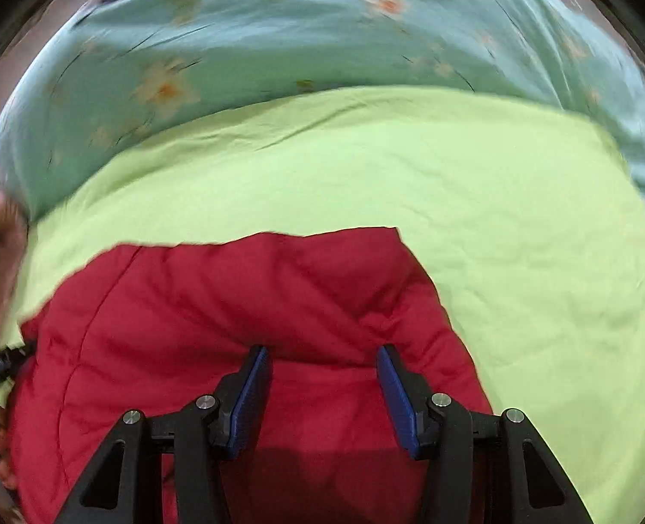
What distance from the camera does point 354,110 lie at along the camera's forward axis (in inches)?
11.58

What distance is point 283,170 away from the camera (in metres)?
0.271

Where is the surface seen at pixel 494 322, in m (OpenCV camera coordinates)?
(0.109, 0.036, 0.139)

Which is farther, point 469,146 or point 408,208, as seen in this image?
point 469,146

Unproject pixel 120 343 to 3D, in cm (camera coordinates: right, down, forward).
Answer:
(-11.5, 4.4, 11.3)

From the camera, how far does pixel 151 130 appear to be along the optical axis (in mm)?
312

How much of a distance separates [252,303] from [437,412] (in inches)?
3.58

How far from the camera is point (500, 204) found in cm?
19.1

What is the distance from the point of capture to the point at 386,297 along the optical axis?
12.1cm

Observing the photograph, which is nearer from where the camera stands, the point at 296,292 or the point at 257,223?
the point at 296,292

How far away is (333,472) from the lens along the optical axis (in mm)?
96

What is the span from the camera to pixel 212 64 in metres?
0.249

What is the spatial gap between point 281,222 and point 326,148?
0.113 metres

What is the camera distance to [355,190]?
0.229 m

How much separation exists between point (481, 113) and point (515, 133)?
54 mm

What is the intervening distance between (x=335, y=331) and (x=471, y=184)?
0.189 m

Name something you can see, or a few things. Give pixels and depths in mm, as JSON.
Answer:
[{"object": "green sheet", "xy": [509, 228], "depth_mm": 176}]

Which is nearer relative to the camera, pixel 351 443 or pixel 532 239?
pixel 351 443
